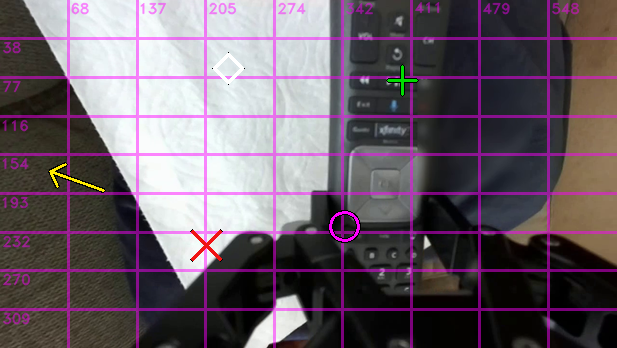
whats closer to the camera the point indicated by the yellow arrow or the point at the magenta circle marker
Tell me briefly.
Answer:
Going with the point at the magenta circle marker.
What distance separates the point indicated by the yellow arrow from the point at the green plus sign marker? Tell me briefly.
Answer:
It's about 27.6 centimeters.
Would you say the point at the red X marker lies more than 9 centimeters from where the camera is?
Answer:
Yes
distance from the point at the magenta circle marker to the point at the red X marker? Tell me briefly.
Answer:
About 9.6 centimeters.
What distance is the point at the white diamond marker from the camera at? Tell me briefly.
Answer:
Looks like 20.2 centimeters.
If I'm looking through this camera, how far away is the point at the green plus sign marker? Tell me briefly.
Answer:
Estimated at 14.3 centimeters.
